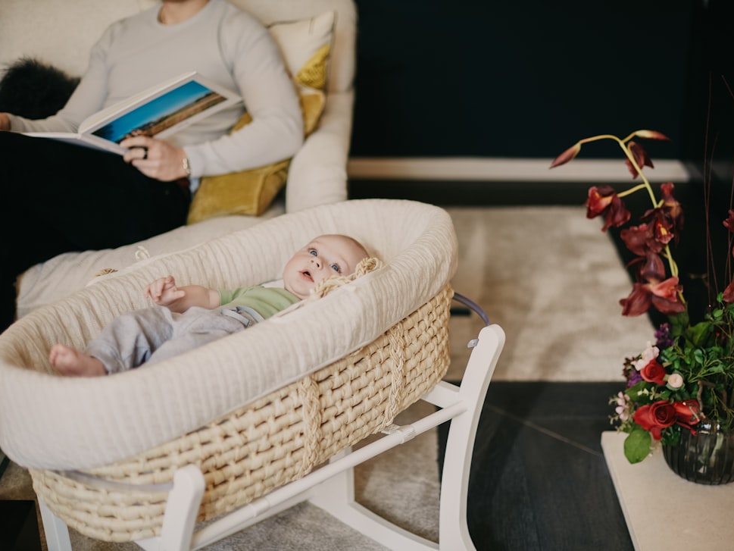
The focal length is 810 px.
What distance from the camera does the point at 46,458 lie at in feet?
3.01

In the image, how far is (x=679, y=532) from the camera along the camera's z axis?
1.44 m

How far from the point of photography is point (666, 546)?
141 centimetres

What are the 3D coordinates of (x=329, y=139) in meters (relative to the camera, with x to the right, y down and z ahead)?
(-0.09, -0.31, 1.88)

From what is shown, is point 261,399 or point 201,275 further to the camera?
point 201,275

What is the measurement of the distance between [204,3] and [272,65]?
0.79 ft

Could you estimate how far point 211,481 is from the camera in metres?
0.98

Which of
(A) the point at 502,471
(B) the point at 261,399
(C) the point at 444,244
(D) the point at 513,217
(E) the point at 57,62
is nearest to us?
(B) the point at 261,399

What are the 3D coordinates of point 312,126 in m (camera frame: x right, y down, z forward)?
(-0.13, -0.35, 1.91)

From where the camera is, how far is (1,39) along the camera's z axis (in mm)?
1960

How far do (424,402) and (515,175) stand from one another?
150 cm

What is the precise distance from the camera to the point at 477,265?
2.47 m

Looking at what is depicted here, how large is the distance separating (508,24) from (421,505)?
196cm

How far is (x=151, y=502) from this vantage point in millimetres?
968

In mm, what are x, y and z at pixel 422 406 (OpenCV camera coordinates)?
(125, 296, 1842)

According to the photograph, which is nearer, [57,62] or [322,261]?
[322,261]

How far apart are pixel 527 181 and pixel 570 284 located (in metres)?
0.83

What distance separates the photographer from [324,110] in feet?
6.83

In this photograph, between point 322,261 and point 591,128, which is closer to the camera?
point 322,261

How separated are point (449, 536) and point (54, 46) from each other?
58.5 inches

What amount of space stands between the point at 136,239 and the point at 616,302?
4.34ft

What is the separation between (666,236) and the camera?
50.4 inches

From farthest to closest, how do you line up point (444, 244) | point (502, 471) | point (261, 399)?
point (502, 471)
point (444, 244)
point (261, 399)
